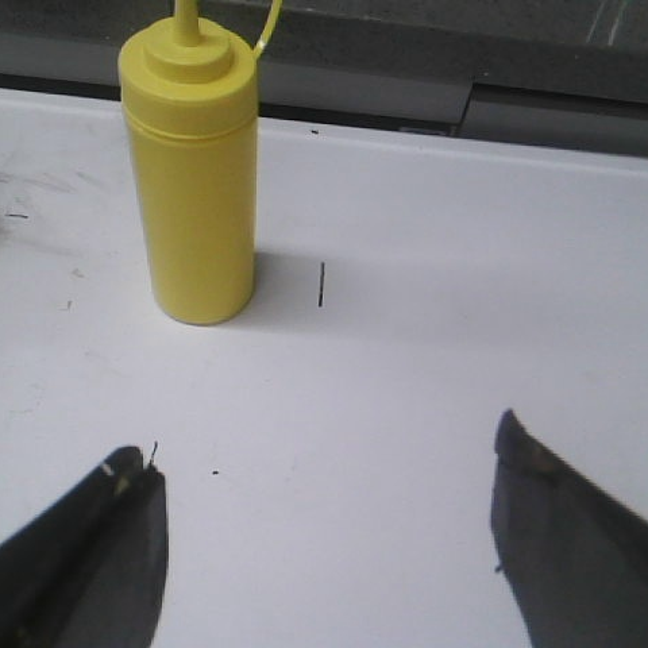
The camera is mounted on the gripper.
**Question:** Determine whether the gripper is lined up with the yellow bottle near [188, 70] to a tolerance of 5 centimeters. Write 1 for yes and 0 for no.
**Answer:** 0

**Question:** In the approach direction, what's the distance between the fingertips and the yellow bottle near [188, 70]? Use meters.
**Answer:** 0.197 meters

